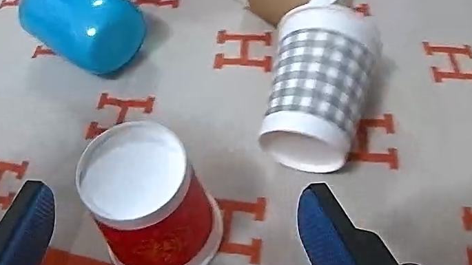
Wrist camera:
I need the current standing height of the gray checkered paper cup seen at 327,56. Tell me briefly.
It's 7.0 centimeters tall.
